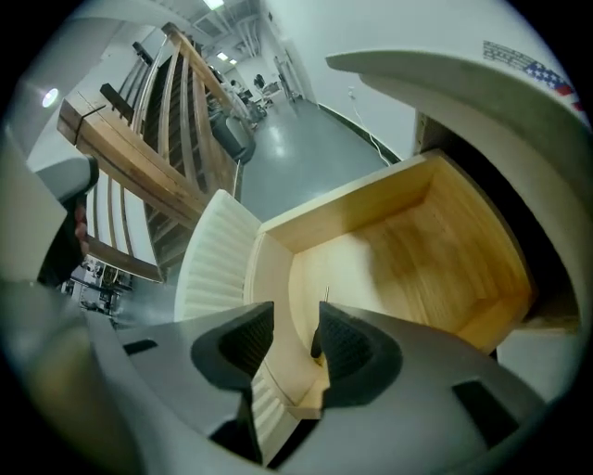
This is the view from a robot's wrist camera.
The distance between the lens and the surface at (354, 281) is 20 centimeters.
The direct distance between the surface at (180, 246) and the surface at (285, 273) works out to 144 centimeters.
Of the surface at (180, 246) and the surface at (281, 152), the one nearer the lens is the surface at (180, 246).
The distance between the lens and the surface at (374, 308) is 17 centimeters.
